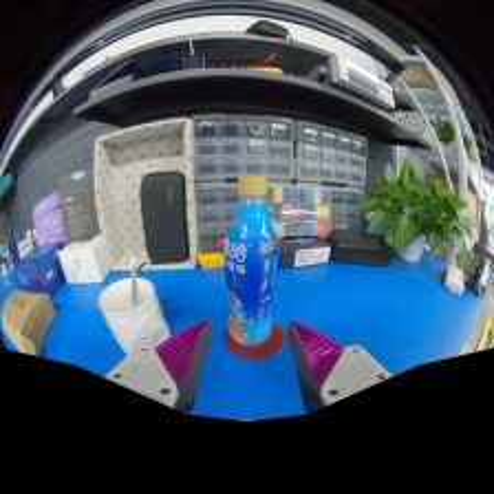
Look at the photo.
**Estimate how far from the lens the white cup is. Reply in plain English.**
It's roughly 18.9 cm from the lens.

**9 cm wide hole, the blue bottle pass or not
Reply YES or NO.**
YES.

